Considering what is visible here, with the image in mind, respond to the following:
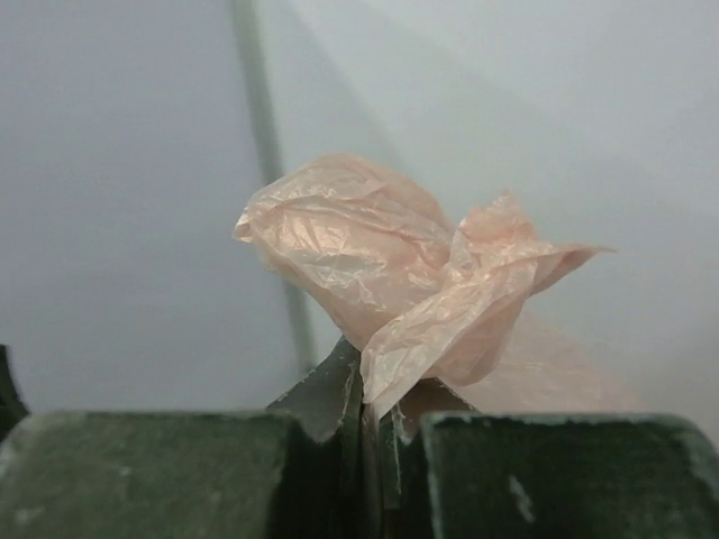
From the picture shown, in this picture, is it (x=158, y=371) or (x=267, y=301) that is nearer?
(x=158, y=371)

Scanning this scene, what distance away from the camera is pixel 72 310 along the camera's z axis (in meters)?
0.785

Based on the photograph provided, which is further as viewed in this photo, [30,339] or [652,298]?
[30,339]

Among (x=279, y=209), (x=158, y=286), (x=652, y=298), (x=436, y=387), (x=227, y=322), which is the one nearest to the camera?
(x=436, y=387)

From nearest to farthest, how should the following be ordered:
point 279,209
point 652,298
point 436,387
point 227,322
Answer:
1. point 436,387
2. point 279,209
3. point 652,298
4. point 227,322

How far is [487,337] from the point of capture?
88 millimetres

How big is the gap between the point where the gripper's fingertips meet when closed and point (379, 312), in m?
0.052

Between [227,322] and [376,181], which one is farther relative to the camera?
[227,322]

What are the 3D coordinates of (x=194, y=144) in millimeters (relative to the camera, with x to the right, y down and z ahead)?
(-299, -228, 893)

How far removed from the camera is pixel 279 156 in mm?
992

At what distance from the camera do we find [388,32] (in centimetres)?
73.9

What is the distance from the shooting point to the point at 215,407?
103.3 cm

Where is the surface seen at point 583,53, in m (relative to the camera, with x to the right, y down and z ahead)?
(0.275, -0.265, 0.583)

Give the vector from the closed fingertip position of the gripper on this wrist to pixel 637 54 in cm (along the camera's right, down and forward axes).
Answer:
(31.9, -26.7, 39.8)

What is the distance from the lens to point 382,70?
0.770 m

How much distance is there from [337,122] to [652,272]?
1.825 ft

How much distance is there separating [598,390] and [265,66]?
0.812 m

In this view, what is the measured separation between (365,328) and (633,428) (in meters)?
0.072

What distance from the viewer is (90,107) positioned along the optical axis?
2.459 feet

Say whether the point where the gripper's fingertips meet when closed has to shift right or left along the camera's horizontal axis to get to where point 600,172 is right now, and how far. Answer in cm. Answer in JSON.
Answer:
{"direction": "right", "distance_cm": 31.0}

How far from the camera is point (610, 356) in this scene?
0.697m

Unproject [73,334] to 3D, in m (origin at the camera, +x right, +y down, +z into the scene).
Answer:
(-0.458, 0.104, 0.790)

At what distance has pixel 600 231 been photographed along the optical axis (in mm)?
647

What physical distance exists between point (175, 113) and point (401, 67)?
15.79 inches

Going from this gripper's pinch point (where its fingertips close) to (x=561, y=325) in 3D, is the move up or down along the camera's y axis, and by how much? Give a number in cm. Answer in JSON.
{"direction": "down", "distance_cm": 6.8}

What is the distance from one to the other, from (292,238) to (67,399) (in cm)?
86.2

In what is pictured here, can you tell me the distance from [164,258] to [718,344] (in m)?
0.868
